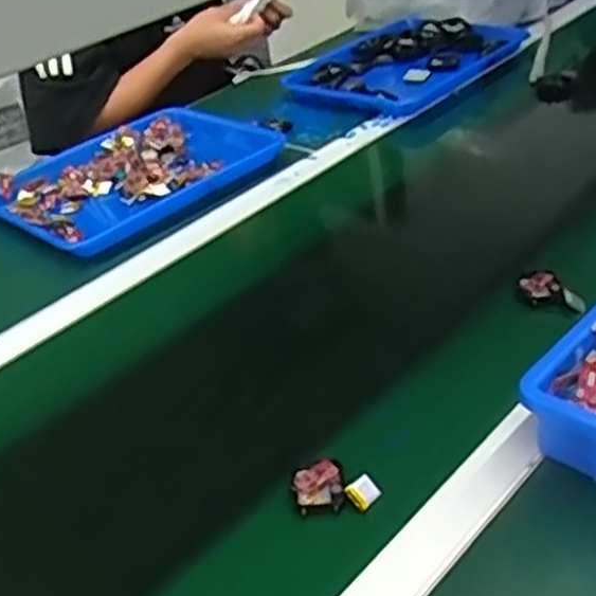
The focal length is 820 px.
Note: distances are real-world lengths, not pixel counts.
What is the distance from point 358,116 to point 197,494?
31.77 inches

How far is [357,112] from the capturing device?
3.622 feet

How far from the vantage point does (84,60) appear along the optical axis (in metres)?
1.191

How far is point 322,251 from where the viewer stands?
1.518m

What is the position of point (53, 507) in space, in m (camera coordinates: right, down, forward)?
(-0.431, 0.369, 1.437)

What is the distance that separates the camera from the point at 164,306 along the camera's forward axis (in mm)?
1494

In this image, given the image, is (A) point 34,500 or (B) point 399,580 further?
(A) point 34,500

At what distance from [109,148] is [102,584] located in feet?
2.777

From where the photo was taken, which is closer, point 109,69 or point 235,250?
point 109,69

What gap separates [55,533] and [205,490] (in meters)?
0.282

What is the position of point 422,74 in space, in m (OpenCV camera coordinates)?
(0.180, -0.322, 1.190)

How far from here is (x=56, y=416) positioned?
56.79 inches

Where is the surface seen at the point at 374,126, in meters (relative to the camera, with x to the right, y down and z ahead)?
(0.100, -0.226, 1.085)

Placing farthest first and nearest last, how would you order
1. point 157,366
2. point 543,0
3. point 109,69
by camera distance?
point 157,366, point 543,0, point 109,69

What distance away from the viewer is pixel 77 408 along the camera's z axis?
1464 millimetres

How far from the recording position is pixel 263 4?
1.310m

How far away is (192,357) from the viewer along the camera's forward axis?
1525mm

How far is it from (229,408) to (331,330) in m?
0.244

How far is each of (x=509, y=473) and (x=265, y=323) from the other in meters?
1.000

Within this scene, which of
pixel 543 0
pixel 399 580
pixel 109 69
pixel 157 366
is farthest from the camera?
pixel 157 366

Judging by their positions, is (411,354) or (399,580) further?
(411,354)

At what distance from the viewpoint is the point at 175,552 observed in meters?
1.532

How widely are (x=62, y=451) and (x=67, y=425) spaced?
47 millimetres
